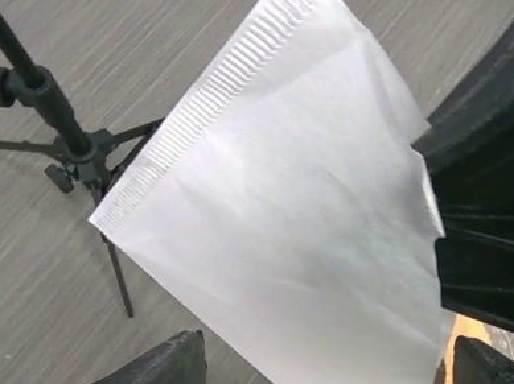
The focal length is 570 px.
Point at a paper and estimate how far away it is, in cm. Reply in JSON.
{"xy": [268, 207], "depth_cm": 13.3}
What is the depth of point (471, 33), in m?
0.536
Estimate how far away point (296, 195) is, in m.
0.128
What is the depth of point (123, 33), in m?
0.490
